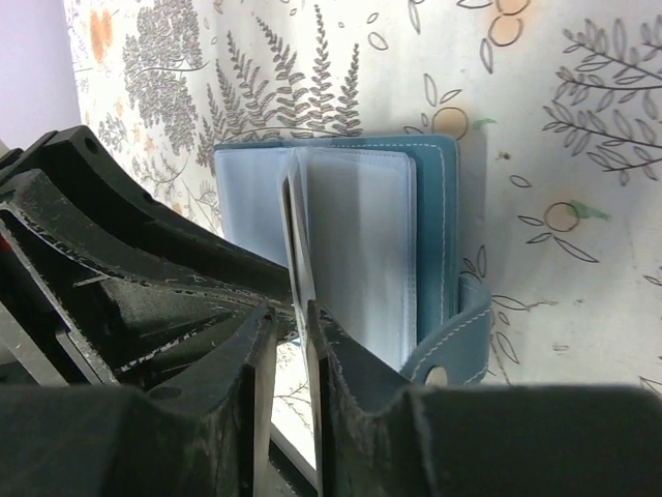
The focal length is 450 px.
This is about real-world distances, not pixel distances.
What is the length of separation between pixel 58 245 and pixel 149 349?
5.7 cm

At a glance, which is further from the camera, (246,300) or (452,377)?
(246,300)

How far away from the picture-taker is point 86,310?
0.152 metres

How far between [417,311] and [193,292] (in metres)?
0.081

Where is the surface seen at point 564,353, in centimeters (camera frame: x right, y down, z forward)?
(6.5, 2.9, 12.9)

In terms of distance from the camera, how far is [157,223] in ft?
0.599

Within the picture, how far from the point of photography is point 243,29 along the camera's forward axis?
0.704 ft

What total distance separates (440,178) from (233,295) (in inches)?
3.45

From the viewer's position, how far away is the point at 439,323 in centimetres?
14.8

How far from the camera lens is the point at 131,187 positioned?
186mm

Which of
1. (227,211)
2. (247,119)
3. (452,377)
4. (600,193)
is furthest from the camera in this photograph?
(227,211)

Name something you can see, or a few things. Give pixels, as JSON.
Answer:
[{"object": "snap", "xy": [437, 377]}]

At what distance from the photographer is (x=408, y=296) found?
0.508 ft

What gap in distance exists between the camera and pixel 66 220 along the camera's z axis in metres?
0.139

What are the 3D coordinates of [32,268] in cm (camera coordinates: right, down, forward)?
(-9.5, 0.6, 13.4)

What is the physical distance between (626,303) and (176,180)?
0.285 meters

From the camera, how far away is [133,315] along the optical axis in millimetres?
167

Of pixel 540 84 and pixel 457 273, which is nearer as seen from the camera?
pixel 540 84
